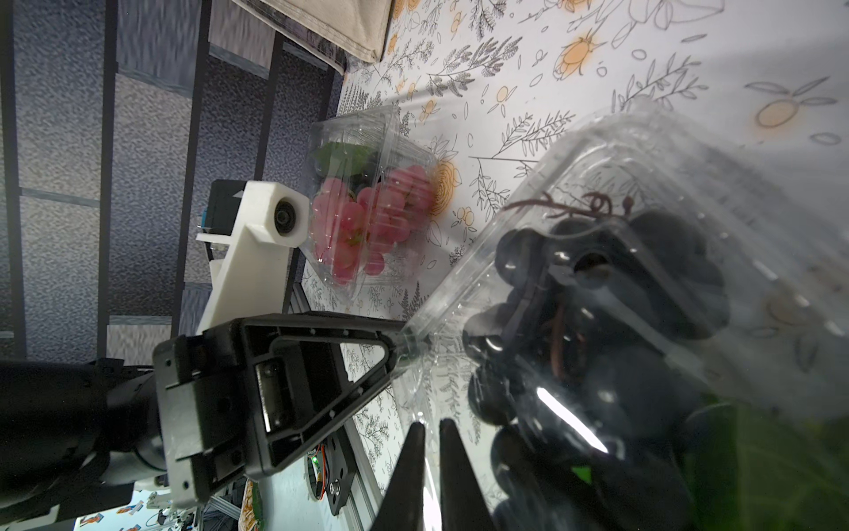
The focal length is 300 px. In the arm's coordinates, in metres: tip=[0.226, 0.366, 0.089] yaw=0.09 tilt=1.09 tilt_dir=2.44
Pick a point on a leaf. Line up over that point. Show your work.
Leaf: at (767, 87)
Spot straight below the gripper: (484, 425)
Gap right in the image ≈ 0.081 m
Gap up in the image ≈ 0.105 m
Image right, in the arm's axes = (cos(yaw), sin(yaw)) = (cos(0.09), sin(0.09)) = (0.996, 0.090)
Image up, in the arm's axes = (-sin(yaw), cos(yaw)) = (-0.090, 0.996)
Move = gap right * image right + gap up * image up = 0.081 * (0.996, 0.090) + 0.105 * (-0.090, 0.996) = (0.071, 0.112) m
Target = tip + move = (0.226, 0.366) + (0.071, 0.112) = (0.297, 0.478) m
Length of the move = sqrt(0.071^2 + 0.112^2) = 0.133 m
Already lined up (within 0.02 m)? 0.133 >= 0.02, so no
